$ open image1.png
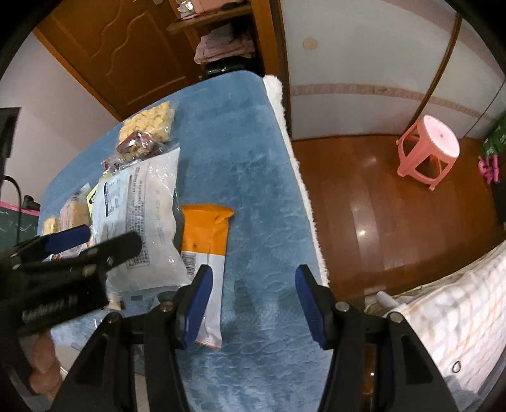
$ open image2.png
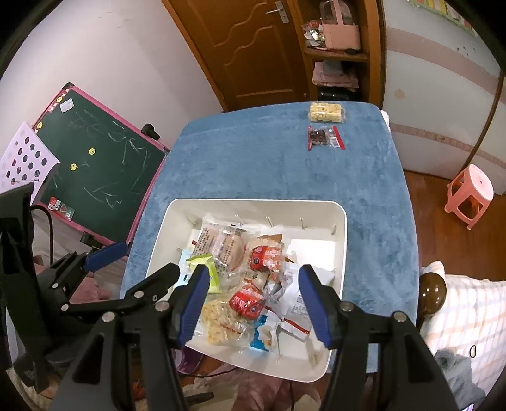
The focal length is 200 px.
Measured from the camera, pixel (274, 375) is 171 mm away.
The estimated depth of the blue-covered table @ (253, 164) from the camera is 439 mm.
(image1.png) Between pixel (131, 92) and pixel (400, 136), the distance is 1838 mm.
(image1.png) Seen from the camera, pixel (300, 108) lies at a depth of 709 mm.
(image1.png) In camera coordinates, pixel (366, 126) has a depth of 801 mm.
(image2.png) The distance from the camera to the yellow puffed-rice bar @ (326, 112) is 413 mm.
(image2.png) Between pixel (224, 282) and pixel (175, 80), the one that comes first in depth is pixel (224, 282).
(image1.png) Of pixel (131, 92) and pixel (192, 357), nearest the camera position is pixel (192, 357).
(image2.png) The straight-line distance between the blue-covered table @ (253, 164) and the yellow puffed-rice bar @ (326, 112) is 234 mm.
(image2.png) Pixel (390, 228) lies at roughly 281 mm from the camera.
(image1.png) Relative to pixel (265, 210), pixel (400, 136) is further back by 660 mm.
